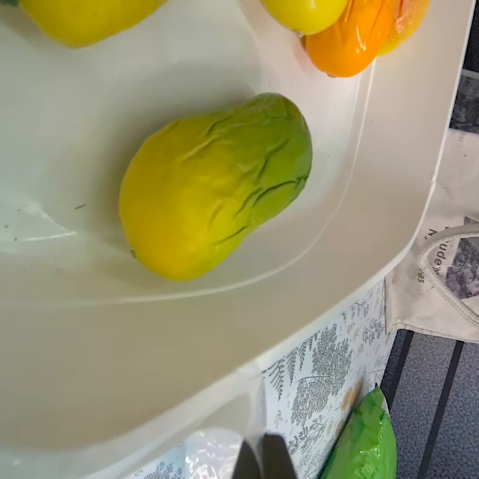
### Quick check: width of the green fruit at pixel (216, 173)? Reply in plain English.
Width-wise, the green fruit at pixel (216, 173) comes in at 5cm.

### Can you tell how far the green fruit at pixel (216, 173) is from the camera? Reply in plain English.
The distance from the camera to the green fruit at pixel (216, 173) is 16cm.

